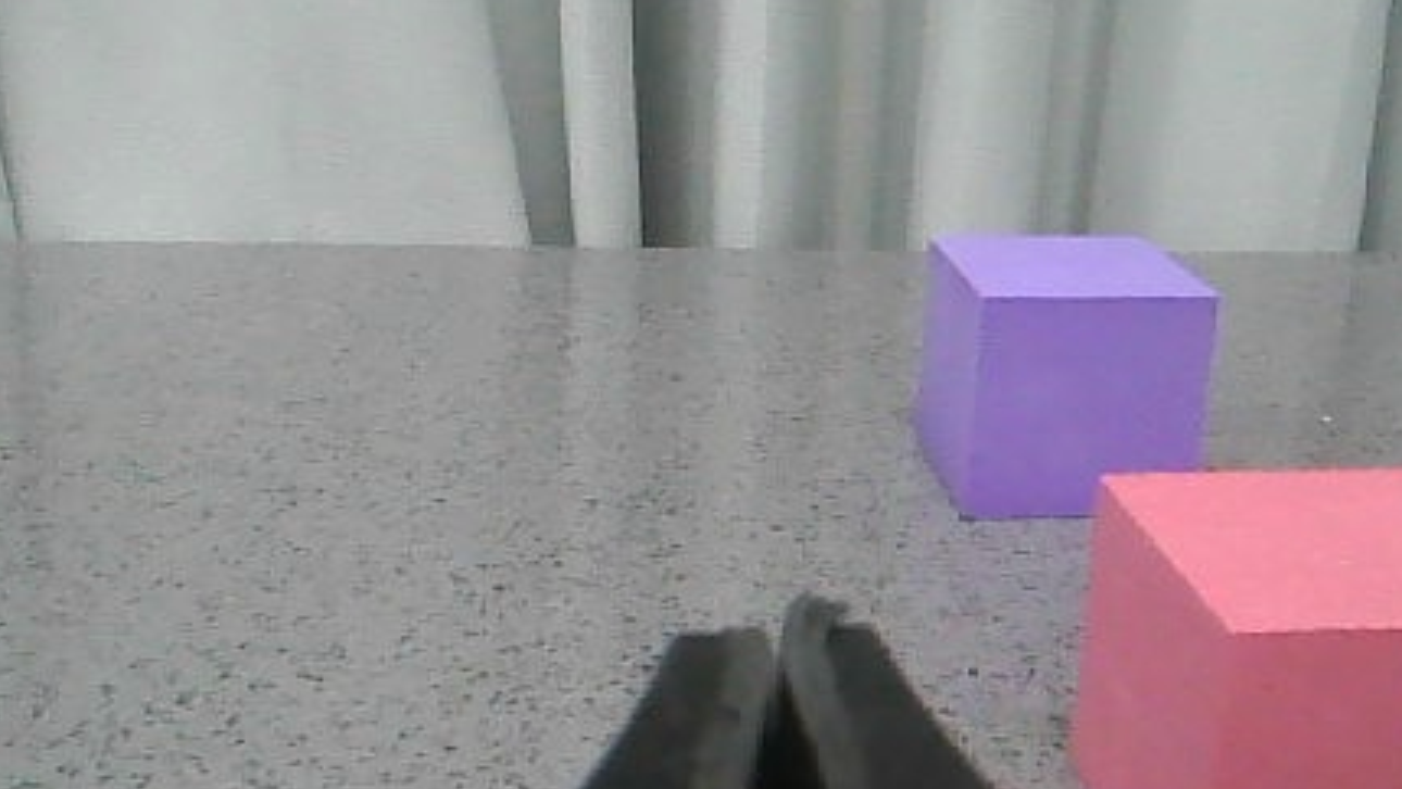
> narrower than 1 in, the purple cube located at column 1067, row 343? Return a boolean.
False
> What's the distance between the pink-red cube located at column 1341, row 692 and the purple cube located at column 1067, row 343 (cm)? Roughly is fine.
Approximately 17 cm
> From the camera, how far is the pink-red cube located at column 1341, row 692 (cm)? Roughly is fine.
Approximately 24 cm
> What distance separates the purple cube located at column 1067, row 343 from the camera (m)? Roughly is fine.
Approximately 0.39 m
